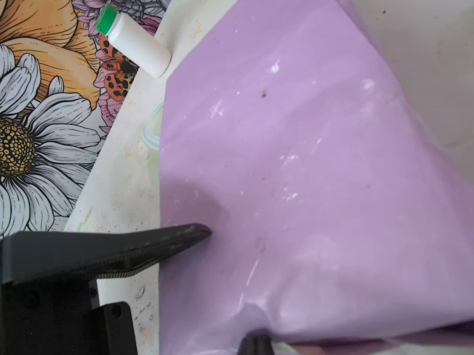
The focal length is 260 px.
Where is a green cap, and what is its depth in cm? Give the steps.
Location: (109, 12)
Endpoints: (100, 32), (112, 6)
Span in the image = sqrt((112 - 100)**2 + (32 - 6)**2) = 29 px
True span ~ 4.0 cm
Distance from the camera = focal length * true span / span in the image = 260 * 4.0 / 29 = 35.9 cm
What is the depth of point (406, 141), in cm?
8.2
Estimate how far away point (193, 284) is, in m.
0.118
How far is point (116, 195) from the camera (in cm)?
41.2
